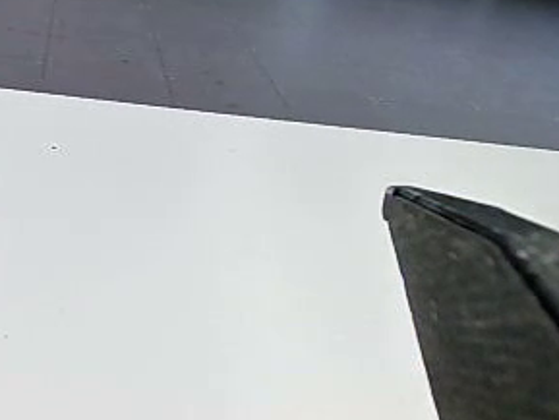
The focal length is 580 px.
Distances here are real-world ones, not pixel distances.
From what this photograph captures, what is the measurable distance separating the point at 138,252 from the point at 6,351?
80 millimetres

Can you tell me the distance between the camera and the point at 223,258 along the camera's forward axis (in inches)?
11.33

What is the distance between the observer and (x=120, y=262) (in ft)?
0.866

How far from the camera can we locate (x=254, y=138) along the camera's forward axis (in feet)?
1.341

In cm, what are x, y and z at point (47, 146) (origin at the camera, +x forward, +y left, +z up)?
(32.7, 13.6, 3.7)

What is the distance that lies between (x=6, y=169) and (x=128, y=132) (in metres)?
0.090

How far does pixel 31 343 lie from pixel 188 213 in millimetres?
117

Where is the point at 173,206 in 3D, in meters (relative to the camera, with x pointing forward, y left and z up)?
(0.313, 0.058, 0.002)

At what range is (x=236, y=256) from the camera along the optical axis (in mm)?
292

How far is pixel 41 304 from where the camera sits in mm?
229

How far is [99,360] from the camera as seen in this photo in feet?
0.711

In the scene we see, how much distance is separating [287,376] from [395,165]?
229mm

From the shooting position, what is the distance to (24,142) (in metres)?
0.324

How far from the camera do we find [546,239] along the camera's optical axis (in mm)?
73

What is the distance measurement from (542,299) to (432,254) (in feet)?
0.071

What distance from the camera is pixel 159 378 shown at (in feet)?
0.717

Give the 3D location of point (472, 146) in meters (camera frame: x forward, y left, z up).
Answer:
(0.499, -0.154, 0.053)
